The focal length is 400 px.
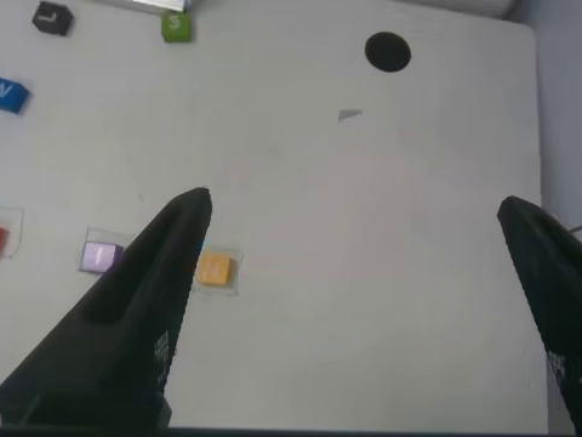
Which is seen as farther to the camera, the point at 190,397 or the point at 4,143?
the point at 4,143

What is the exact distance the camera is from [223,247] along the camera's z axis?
1.381 ft

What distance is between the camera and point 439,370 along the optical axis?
0.391 meters

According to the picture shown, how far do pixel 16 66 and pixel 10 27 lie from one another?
0.052 m

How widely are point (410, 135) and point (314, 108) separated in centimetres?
11.8

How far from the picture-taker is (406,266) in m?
0.419

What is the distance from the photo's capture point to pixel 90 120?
0.453m

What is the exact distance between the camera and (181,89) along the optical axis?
46.6 centimetres

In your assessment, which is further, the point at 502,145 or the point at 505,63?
the point at 505,63

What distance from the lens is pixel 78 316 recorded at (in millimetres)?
81

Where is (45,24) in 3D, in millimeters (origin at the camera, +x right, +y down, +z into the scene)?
(-275, -218, 467)

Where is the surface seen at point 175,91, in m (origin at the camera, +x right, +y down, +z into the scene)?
(-0.131, -0.145, 0.465)

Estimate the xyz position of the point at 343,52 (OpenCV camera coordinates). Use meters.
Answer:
(0.066, -0.205, 0.485)

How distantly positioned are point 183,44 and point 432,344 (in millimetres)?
443

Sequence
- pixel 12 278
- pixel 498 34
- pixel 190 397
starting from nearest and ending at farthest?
1. pixel 190 397
2. pixel 12 278
3. pixel 498 34

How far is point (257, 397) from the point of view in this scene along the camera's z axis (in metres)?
0.384

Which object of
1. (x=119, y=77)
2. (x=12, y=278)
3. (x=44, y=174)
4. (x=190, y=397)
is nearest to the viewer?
(x=190, y=397)

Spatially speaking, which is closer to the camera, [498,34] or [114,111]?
[114,111]

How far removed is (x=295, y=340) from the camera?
0.398 meters

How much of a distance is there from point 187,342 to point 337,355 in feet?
0.492

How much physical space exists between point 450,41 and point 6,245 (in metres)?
0.559

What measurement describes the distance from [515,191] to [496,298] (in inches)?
5.11

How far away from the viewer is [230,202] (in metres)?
0.433
